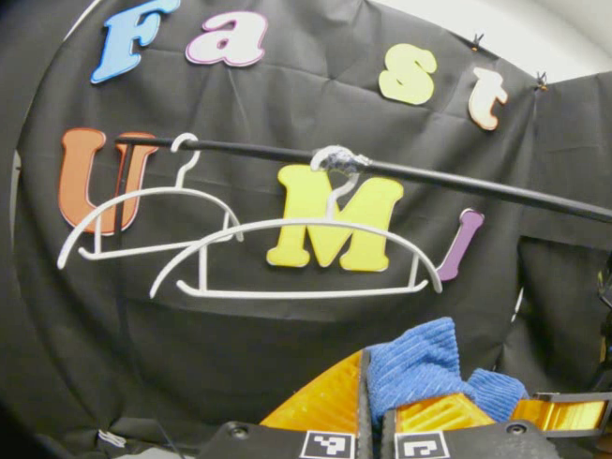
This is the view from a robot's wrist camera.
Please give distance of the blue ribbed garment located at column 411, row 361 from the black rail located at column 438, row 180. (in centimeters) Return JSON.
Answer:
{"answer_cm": 22.3}
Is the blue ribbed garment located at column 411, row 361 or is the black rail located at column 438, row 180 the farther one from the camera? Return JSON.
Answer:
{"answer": "black rail"}
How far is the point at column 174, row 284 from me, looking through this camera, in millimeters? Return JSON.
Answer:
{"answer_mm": 717}
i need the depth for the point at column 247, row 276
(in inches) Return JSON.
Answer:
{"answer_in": 30.1}
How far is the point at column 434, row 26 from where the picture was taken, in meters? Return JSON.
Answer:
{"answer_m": 0.743}
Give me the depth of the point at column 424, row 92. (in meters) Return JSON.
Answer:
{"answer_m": 0.760}
